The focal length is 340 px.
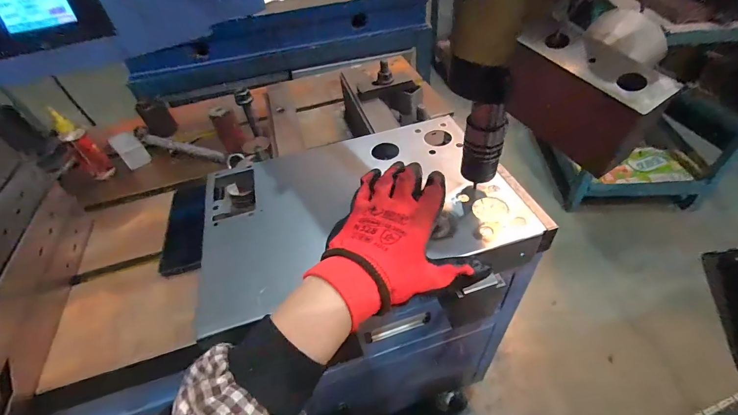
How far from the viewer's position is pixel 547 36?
168 mm

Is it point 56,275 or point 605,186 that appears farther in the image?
point 605,186

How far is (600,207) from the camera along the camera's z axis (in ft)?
4.041

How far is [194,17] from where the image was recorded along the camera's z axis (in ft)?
3.309

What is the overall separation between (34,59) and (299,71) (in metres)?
0.688

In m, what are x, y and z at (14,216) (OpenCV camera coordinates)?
(-0.425, 0.010, 0.405)

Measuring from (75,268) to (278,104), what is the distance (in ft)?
1.278

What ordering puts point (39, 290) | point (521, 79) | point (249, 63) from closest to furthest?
1. point (521, 79)
2. point (39, 290)
3. point (249, 63)

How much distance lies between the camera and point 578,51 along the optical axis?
0.160 meters

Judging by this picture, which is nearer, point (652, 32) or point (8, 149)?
point (652, 32)

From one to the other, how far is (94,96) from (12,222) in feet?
1.969

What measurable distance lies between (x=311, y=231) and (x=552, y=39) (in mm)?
242

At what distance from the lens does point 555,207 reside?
1.377 m

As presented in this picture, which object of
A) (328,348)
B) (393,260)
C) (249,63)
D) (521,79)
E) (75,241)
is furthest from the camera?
(249,63)

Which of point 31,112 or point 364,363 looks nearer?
point 364,363

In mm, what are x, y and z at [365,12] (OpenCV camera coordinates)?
(-12, -623, 1079)

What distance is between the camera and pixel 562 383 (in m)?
1.030

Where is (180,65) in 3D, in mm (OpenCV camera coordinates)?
(-578, -436, 1034)

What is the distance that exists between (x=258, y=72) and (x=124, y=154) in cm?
65.9

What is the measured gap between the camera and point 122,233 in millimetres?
533

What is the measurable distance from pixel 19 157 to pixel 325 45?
920 mm

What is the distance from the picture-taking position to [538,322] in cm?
111.0

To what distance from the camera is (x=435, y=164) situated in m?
0.367
